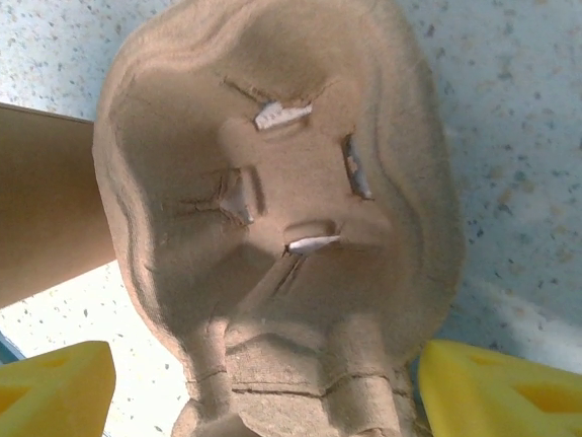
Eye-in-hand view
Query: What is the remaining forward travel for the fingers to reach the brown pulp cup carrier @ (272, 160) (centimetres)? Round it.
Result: 7 cm.
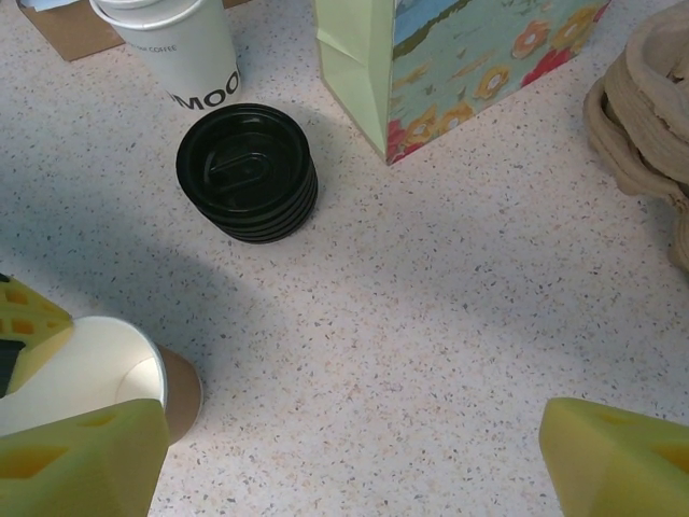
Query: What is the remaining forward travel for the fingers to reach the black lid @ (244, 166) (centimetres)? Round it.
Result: 23 cm.
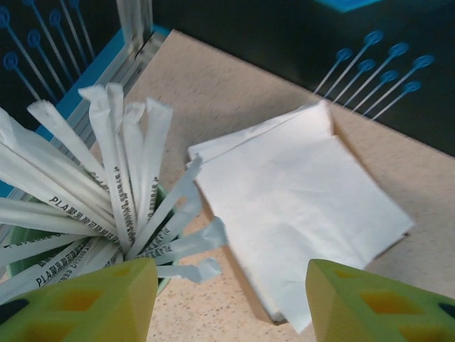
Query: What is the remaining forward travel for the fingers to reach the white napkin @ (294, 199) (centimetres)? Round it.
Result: 22 cm.
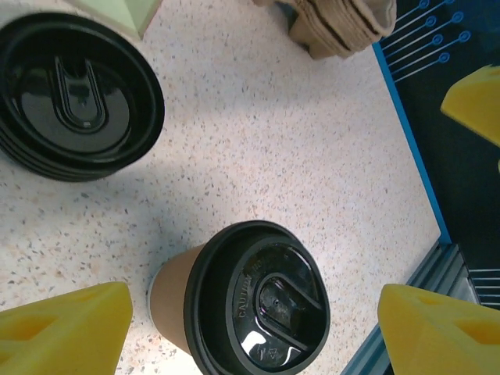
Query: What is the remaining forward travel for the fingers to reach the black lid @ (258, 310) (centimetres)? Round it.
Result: 4 cm.
